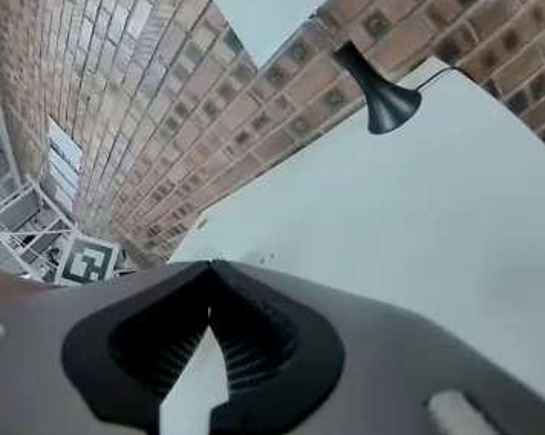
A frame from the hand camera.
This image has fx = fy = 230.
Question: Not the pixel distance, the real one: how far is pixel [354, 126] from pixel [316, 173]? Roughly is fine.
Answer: 12 cm.

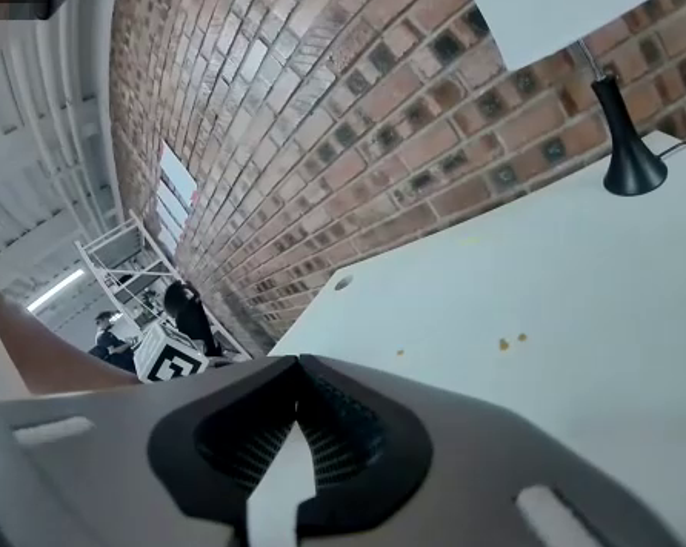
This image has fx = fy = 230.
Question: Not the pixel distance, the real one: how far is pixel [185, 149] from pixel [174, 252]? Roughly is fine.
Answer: 118 cm.

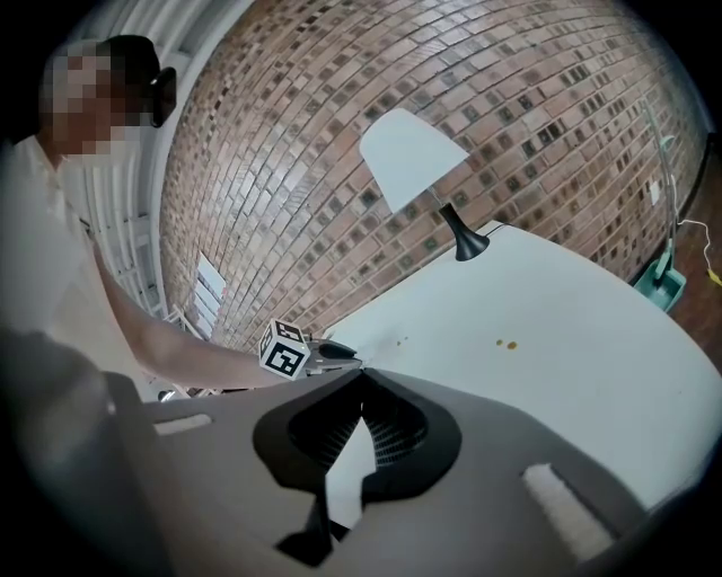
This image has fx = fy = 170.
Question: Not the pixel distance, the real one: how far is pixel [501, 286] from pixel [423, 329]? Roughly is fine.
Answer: 16 cm.

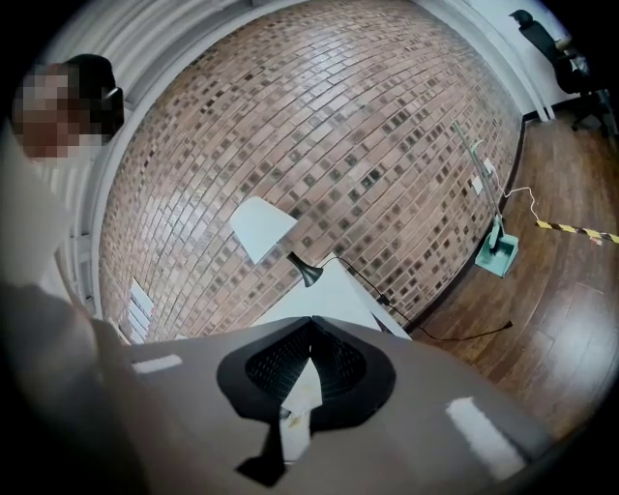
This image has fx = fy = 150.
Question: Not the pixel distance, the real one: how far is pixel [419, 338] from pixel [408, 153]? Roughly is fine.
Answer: 103 cm.

